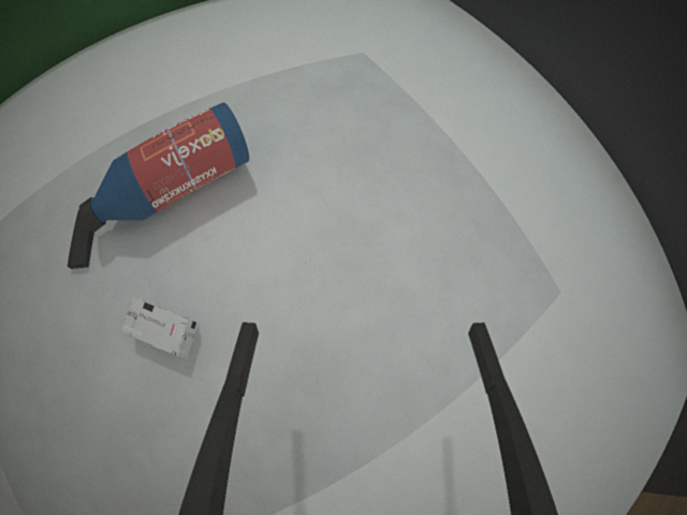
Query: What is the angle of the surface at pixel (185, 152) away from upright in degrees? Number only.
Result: 52
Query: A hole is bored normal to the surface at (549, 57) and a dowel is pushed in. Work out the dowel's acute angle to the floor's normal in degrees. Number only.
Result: 90
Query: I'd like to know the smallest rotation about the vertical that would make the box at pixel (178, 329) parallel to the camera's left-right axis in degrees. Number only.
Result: 14
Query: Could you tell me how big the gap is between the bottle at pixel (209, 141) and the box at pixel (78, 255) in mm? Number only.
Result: 14
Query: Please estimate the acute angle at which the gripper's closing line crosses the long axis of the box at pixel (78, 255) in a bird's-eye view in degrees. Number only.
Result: 81
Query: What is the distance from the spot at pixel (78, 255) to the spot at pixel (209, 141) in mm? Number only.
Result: 173
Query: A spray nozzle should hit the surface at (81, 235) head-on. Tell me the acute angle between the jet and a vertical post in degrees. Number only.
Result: 0
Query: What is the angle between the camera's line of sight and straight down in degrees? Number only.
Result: 22
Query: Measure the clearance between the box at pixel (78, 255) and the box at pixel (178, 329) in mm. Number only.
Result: 80
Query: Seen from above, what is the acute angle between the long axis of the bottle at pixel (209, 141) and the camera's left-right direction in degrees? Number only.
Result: 36
